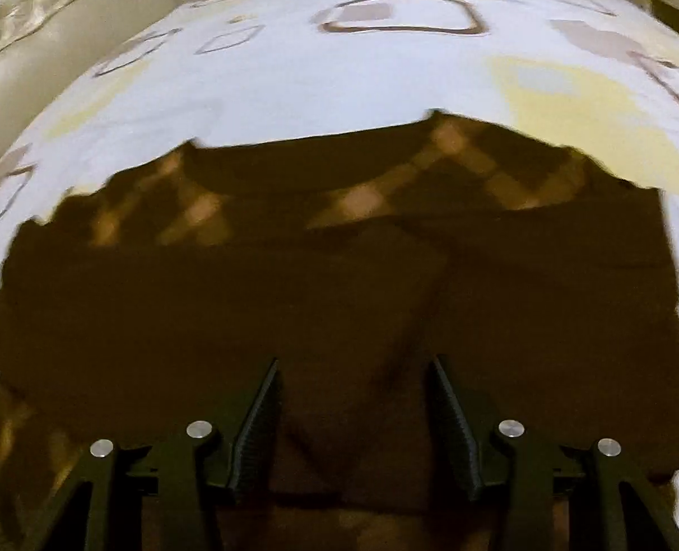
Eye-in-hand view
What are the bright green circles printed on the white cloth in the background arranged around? The cloth does not have bright green circles; its printed shapes are mostly rounded quadrilaterals in brown, yellow and muted tones.
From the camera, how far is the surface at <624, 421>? 8.9 cm.
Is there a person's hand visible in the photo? No, there is not.
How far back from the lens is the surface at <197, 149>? 23.4 cm.
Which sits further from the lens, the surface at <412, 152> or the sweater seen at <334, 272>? The surface at <412, 152>.
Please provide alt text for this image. A dark brown garment lies on a light patterned cloth, with two black gripper fingers in the foreground.
